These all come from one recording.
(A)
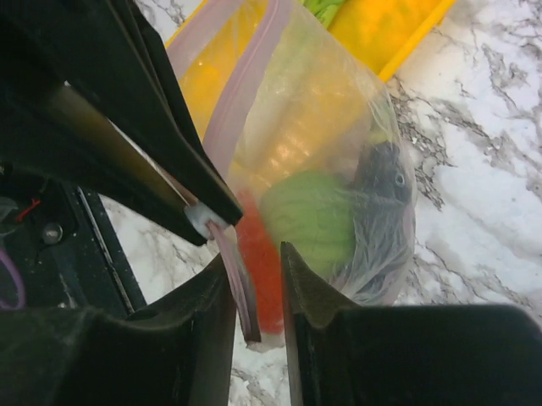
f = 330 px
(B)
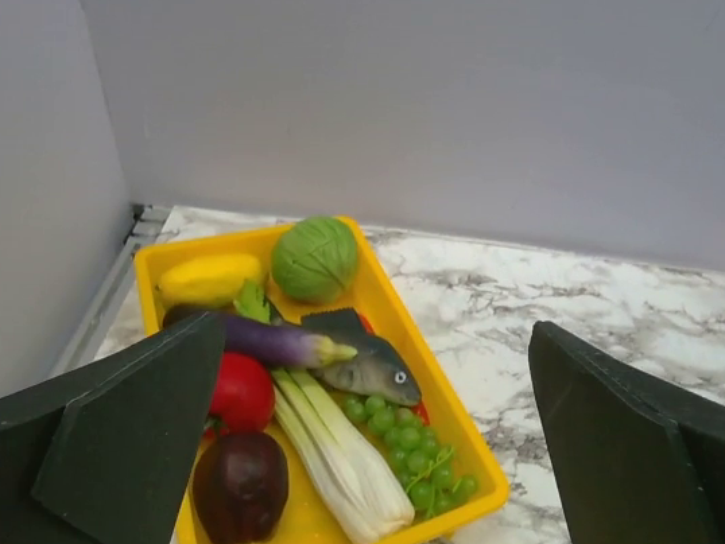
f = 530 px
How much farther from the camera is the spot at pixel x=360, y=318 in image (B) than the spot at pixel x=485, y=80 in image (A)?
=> 6.2 inches
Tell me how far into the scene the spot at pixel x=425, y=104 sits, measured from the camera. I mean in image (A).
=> ~16.3 inches
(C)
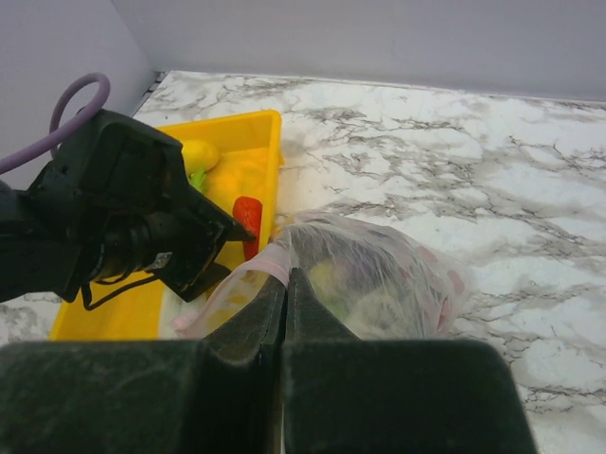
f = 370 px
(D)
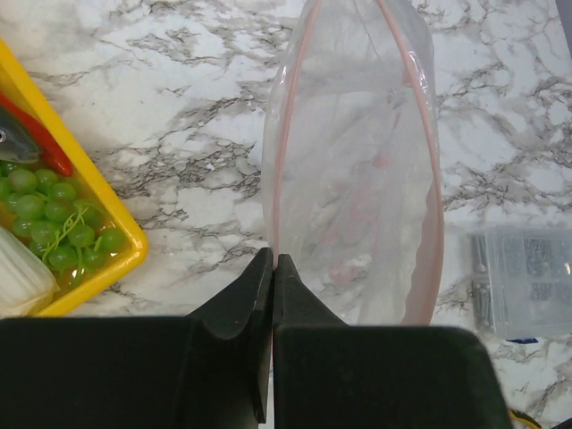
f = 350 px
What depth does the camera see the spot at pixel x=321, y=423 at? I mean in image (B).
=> ~18.6 inches
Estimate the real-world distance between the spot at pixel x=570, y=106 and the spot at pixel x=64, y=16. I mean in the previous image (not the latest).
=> ~31.3 inches
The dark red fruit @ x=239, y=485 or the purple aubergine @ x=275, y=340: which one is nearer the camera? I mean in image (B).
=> the dark red fruit
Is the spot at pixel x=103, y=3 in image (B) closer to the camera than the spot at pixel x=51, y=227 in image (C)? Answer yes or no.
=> no
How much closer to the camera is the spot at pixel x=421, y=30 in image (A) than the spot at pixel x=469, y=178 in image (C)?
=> 4.5 inches
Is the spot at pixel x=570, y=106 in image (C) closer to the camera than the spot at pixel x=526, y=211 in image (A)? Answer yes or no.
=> no
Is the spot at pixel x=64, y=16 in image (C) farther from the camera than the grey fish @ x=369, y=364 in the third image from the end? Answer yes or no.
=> yes
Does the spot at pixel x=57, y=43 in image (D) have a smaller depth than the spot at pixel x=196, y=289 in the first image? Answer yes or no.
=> no
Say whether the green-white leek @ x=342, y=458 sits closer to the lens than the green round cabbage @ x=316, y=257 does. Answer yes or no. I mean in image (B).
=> yes
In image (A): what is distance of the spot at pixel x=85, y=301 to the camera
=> ~17.3 inches
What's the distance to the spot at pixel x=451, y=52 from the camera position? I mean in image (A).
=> ~16.5 inches
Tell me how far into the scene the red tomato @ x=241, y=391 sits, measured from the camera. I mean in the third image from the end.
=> ~17.5 inches
